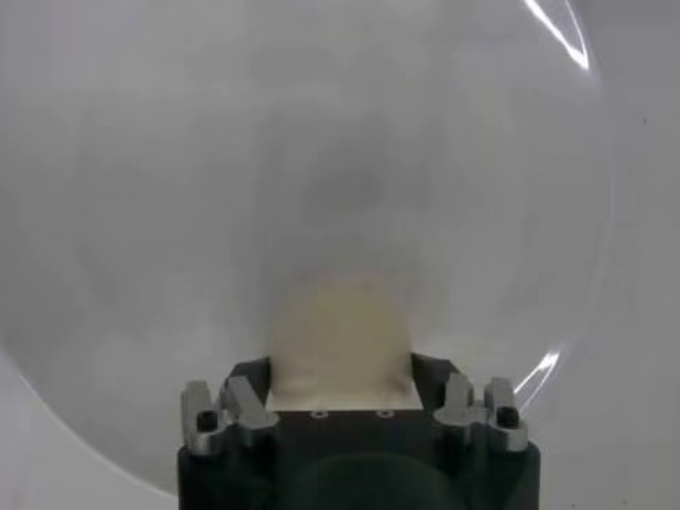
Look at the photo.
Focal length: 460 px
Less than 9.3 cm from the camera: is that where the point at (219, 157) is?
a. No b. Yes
a.
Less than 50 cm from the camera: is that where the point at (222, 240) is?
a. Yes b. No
a.
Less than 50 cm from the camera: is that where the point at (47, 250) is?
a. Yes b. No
a.
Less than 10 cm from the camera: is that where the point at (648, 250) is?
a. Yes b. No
b.
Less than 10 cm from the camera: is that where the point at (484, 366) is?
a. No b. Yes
a.
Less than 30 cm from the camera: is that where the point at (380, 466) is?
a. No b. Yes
b.
